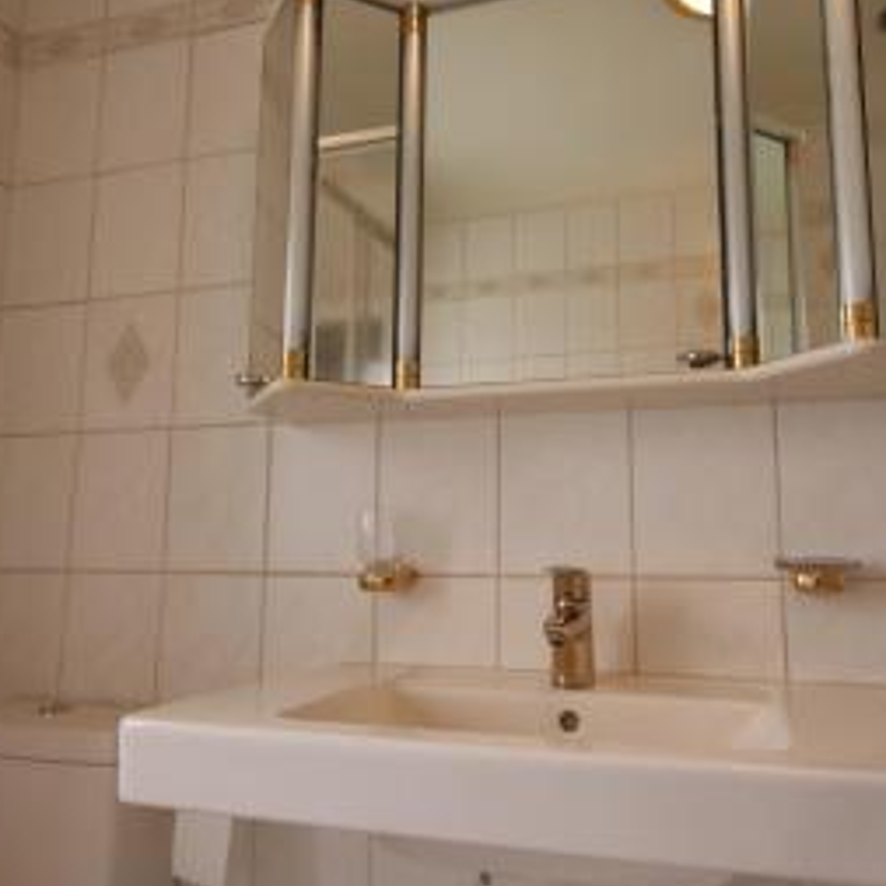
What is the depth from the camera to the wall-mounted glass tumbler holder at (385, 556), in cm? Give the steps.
Opposite edges: (374, 508), (374, 595)
Physical size across the line of sight ≈ 13.0 cm
Size in the image = 595 - 508 = 87 px
Focal length ≈ 790 px
Depth = focal length * physical size / size in the image = 790 * 13.0 / 87 = 118.0 cm
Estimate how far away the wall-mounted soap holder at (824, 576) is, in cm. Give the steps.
Opposite edges: (776, 567), (863, 567)
Physical size across the line of sight ≈ 10.7 cm
Size in the image = 863 - 776 = 87 px
Depth = focal length * physical size / size in the image = 790 * 10.7 / 87 = 97.2 cm
